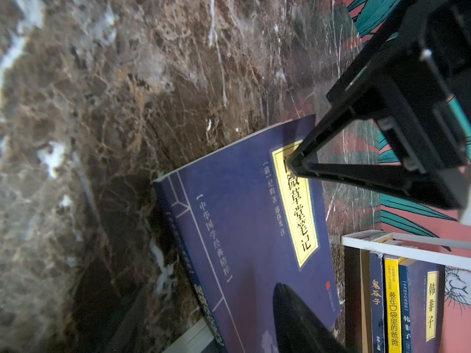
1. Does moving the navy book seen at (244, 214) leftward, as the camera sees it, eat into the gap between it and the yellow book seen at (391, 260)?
no
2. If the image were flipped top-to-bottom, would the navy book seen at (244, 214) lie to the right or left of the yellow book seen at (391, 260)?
left
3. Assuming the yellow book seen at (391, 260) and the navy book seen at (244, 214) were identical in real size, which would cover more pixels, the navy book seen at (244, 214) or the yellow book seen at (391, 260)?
the navy book
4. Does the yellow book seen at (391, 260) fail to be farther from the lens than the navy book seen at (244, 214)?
no
